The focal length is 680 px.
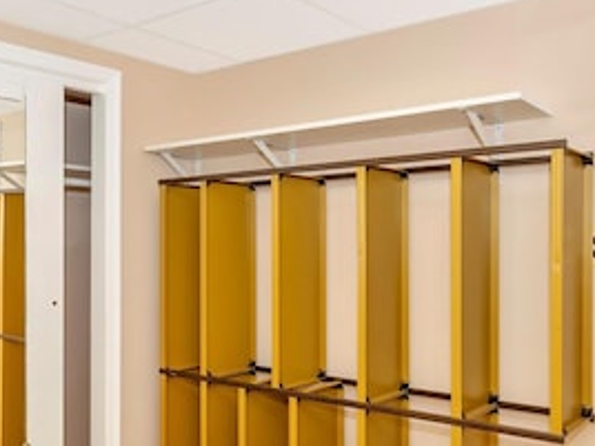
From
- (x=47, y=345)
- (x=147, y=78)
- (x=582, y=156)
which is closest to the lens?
(x=582, y=156)

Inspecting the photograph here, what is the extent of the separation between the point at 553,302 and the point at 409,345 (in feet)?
2.51

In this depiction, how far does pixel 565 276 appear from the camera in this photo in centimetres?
226

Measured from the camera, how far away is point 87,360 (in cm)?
388

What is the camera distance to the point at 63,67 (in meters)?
3.02

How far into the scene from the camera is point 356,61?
10.1 ft

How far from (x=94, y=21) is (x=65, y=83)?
14.6 inches

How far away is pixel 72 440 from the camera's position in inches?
150

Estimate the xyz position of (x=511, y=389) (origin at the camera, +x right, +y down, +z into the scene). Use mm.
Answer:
(804, 638, 2590)

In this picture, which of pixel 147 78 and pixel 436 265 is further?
pixel 147 78

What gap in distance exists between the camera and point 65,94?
3226 millimetres

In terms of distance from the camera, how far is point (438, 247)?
281 centimetres

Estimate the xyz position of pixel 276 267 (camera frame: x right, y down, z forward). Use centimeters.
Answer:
(-9, 19, 276)

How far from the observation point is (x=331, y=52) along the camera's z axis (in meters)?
3.17

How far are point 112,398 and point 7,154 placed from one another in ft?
3.97

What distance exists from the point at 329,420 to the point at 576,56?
1.72 m

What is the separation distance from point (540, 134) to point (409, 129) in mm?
491

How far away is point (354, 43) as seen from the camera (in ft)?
10.2

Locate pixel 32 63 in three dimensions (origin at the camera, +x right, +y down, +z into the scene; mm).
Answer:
(-1143, -677, 2906)

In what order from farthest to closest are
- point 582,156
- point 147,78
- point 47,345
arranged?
1. point 147,78
2. point 47,345
3. point 582,156

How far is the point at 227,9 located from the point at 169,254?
3.69 ft

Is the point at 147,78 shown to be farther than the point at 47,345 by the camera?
Yes
